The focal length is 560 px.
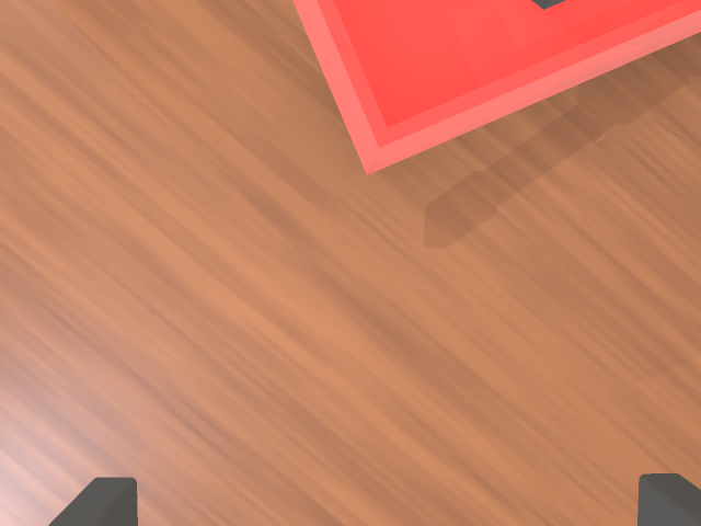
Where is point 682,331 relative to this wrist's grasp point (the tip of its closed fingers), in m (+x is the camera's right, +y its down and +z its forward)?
(0.117, -0.024, 0.098)

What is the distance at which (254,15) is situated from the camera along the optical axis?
201mm

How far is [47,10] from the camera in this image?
0.656 feet

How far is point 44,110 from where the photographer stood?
0.202 meters

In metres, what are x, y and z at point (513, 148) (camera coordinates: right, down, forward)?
(0.060, -0.042, 0.205)

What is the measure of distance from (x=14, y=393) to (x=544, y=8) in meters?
0.237

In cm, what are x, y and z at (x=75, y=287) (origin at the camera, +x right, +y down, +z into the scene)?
(-10.1, 0.9, 20.5)

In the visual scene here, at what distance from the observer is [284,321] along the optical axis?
0.679 feet

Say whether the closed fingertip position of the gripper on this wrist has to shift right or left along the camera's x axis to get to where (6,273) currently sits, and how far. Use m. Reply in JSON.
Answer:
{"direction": "left", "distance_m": 0.133}

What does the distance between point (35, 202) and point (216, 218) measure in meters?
0.065

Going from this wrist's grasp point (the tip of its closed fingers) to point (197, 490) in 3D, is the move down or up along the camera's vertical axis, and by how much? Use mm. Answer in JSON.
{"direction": "down", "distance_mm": 36}

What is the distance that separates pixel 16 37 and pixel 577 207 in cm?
21.2

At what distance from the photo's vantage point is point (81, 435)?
20.7 cm

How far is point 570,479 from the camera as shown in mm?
212

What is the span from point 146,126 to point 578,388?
0.612 ft

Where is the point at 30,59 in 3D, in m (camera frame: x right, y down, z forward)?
(-0.115, -0.073, 0.201)

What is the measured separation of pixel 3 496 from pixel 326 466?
12.0 centimetres

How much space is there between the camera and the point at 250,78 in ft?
0.664

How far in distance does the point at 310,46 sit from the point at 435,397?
0.448 ft

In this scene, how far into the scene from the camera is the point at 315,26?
165mm

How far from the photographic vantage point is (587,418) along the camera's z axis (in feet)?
0.691

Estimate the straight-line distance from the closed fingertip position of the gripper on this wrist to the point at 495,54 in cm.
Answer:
15.9
